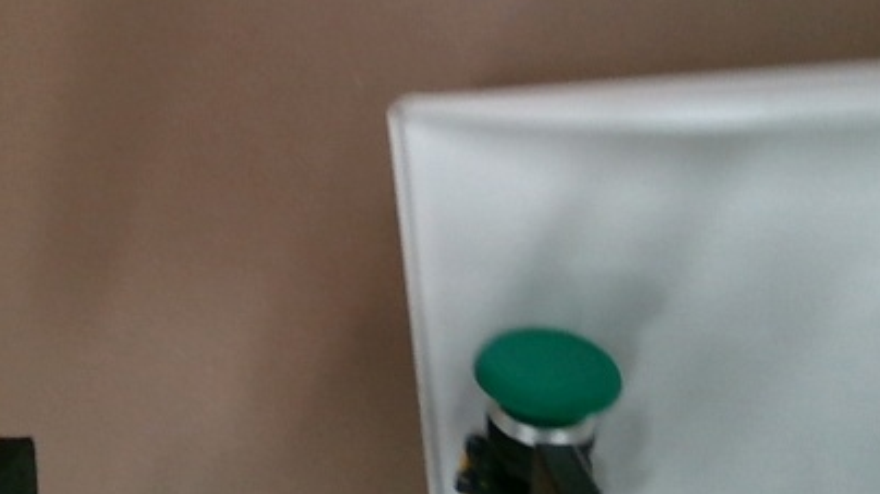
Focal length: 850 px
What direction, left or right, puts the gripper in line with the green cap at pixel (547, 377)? right
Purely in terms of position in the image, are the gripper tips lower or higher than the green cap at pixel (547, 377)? lower
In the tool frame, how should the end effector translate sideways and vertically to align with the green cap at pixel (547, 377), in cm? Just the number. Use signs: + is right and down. [7.7, 2.4]
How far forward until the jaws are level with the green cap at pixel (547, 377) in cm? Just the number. 10.7
